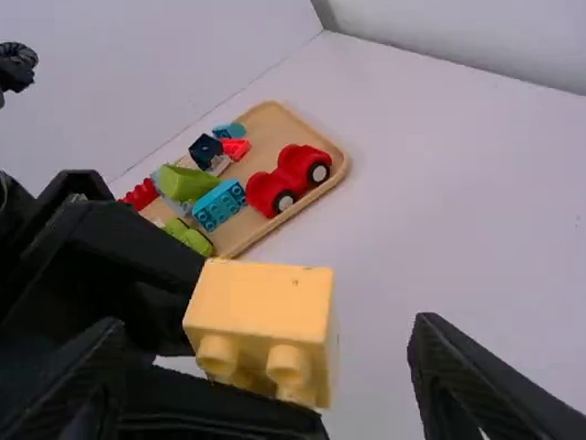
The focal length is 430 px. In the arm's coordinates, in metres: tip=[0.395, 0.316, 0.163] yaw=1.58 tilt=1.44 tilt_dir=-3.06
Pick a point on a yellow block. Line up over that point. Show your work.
Yellow block: at (263, 305)
Going straight down, the gripper lands at: (270, 339)
Offset right in the picture ≈ 0.001 m
Offset up in the picture ≈ 0.005 m
Picture right, in the arm's axes = (cos(yaw), sin(yaw)) = (cos(1.58), sin(1.58)) = (-0.009, 1.000)
Picture up, in the arm's axes = (-sin(yaw), cos(yaw)) = (-1.000, -0.009)
Move = offset right * picture right + offset up * picture up = 0.001 * (-0.009, 1.000) + 0.005 * (-1.000, -0.009) = (-0.005, 0.001) m
Target = tip + move = (0.395, 0.316) + (-0.005, 0.001) = (0.390, 0.317) m
Distance to move = sqrt((-0.005)^2 + 0.001^2) = 0.005 m
Lined up before the move (within 0.02 m)? 0.005 < 0.02, so yes
